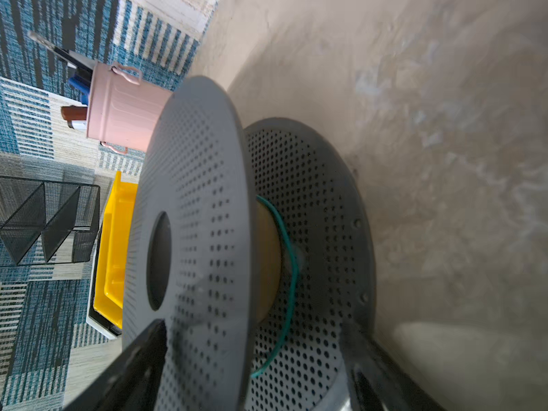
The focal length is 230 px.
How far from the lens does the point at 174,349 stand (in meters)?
0.093

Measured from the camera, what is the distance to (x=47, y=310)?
28.01 inches

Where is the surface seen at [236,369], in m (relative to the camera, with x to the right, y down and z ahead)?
(-0.010, 0.041, 0.062)

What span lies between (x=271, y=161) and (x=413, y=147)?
0.285 ft

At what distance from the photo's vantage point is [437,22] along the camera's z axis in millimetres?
98

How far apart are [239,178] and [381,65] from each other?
0.301ft

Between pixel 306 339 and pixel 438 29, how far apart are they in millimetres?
143

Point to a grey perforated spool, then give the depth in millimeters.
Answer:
[199, 178], 95 millimeters

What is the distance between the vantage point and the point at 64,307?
741mm

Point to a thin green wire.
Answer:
(294,273)

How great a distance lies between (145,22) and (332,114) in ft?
1.156

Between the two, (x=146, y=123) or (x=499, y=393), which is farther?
(x=146, y=123)

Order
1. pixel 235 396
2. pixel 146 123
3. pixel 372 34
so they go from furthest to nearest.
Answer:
pixel 146 123, pixel 372 34, pixel 235 396

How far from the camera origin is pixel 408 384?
0.067 m

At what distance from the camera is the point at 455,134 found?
0.294 ft

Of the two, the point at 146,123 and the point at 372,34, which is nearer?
the point at 372,34

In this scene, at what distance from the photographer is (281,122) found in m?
0.162

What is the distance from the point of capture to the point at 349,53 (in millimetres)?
128

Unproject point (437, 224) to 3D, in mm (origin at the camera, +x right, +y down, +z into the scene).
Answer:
(59, 6, 90)
